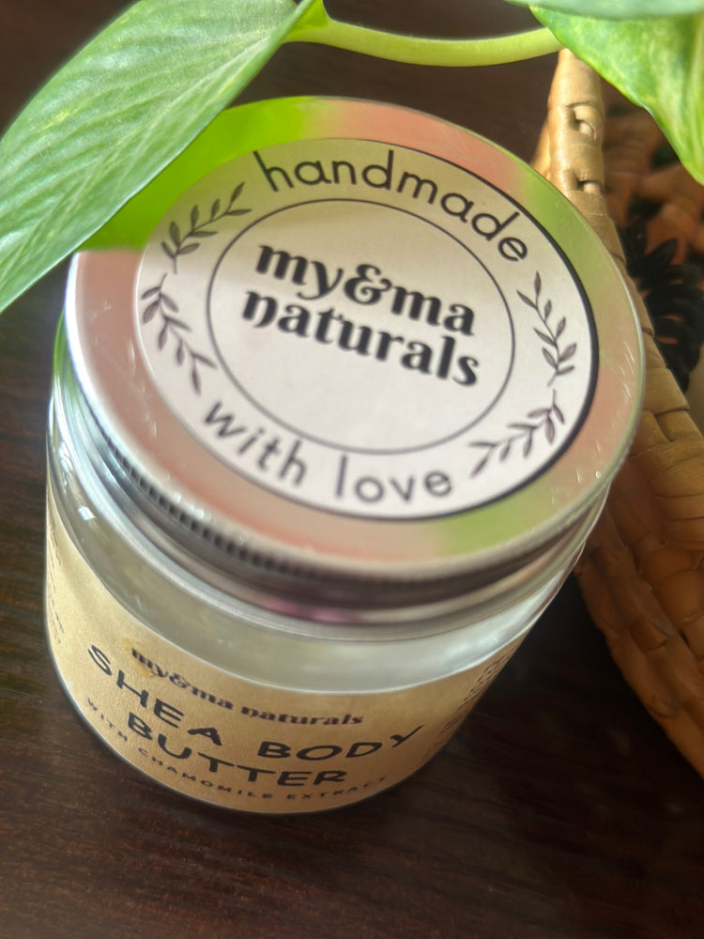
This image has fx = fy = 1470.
[request] Compare the depth of the point at (118,791) and the circular label on lid located at (368,327); which is closer to the camera? Return JSON.
[reply] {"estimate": "circular label on lid located at (368,327)"}
[request] What's the straight distance from the circular label on lid located at (368,327) over to the kraft paper label located at (234,711)? Use cm. Return JSON.
[reply] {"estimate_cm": 5.6}
[request] What's the range from the camera to the kraft paper label located at (234,711)? Use cm. Return JSON.
[reply] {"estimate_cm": 20.0}
[request] How far off is the glass jar located at (323,448) from whoever took this picture? Use cm. Return JSON.
[reply] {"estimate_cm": 17.7}
[request] Where along the depth axis is the point at (649,86), counting from the camera? Use cm. Return JSON.
[reply] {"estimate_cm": 19.3}
[request] Can you tell how far the point at (683,482) is from the camera? Use cm. Return JSON.
[reply] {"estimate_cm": 21.7}
[request] Distance from camera to the point at (320,166): does it exceed 40 centimetres? Return JSON.
[reply] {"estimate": false}
